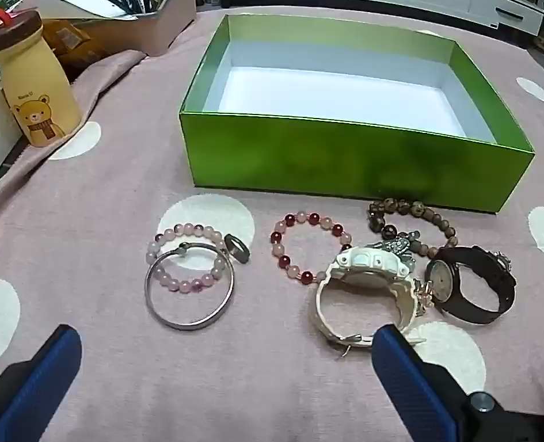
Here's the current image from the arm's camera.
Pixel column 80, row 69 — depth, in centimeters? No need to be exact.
Close to 41 centimeters.
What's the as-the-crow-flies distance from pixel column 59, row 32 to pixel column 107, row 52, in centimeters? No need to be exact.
Roughly 9 centimeters in a straight line.
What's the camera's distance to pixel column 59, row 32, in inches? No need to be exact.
Approximately 13 inches.
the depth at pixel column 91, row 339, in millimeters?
Close to 199 millimeters.
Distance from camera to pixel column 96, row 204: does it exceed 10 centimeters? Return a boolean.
True
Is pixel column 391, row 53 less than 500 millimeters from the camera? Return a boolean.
True
